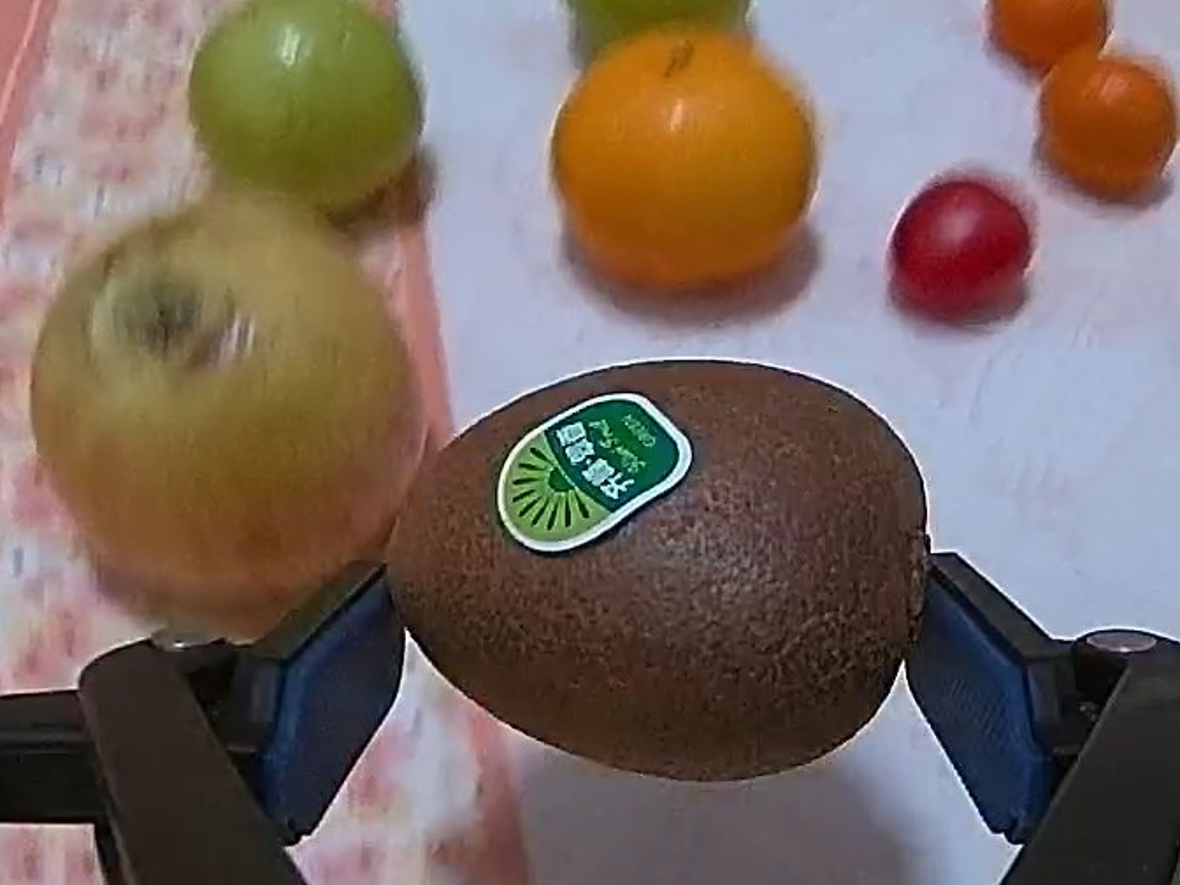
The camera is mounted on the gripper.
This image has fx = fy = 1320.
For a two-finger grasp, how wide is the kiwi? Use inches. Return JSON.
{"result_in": 2.3}
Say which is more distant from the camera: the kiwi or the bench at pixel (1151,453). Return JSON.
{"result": "bench"}
